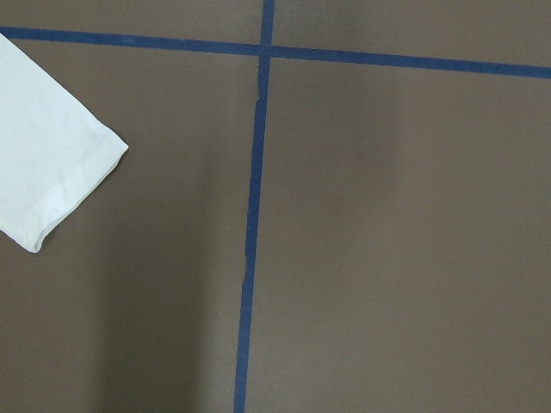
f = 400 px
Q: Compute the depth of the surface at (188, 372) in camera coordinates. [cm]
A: 34.4 centimetres.
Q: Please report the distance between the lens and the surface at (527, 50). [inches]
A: 13.9 inches.
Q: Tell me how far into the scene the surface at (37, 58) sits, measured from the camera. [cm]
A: 34.6 centimetres.
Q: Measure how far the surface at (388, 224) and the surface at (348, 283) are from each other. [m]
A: 0.063 metres.
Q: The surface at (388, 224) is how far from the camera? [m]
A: 0.349 metres.
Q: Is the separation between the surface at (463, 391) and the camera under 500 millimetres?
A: Yep.
